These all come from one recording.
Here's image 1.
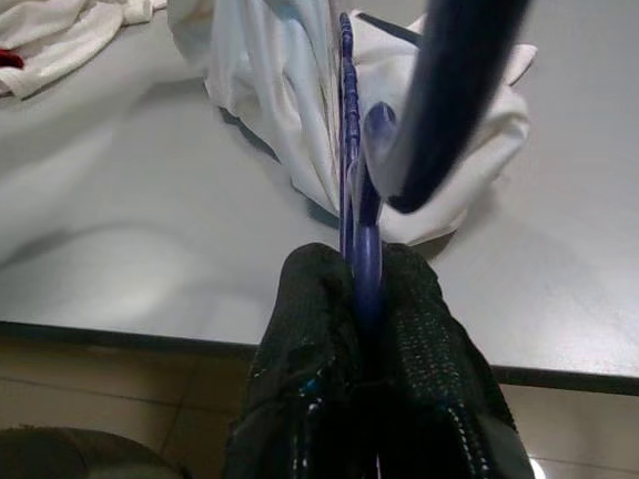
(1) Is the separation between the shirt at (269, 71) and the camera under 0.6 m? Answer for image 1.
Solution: Yes
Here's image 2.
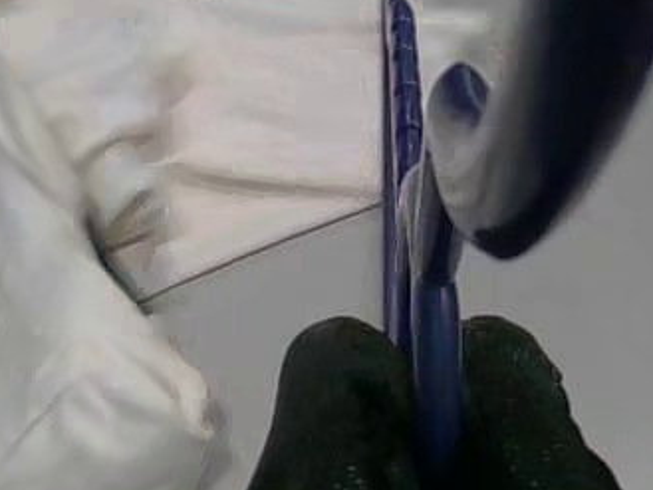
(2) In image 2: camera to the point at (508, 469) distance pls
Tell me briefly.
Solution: The depth is 0.065 m.
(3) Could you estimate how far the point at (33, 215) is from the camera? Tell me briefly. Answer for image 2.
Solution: It's 0.207 m away.
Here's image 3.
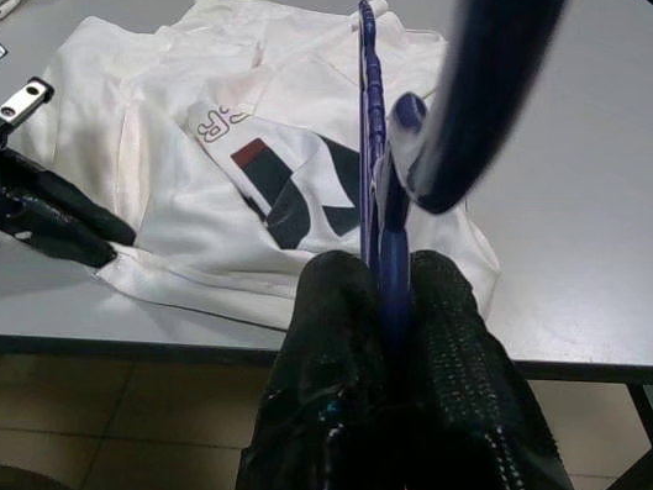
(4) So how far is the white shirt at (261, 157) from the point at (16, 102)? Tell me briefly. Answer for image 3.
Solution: Just about 0.125 m.
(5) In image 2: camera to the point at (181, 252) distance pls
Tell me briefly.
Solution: Estimated at 0.276 m.
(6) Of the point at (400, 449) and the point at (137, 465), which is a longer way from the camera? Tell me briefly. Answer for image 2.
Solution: The point at (137, 465) is the more distant one.
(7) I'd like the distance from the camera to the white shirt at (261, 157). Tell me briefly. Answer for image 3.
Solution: Somewhere near 0.274 m.
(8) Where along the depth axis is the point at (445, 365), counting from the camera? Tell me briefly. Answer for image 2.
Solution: 0.077 m from the camera.
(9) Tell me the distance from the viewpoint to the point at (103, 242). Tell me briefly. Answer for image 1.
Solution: Somewhere near 0.275 m.
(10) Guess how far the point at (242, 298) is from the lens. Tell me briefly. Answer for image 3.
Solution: The depth is 0.246 m.
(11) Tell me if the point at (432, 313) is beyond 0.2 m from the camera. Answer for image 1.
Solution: No
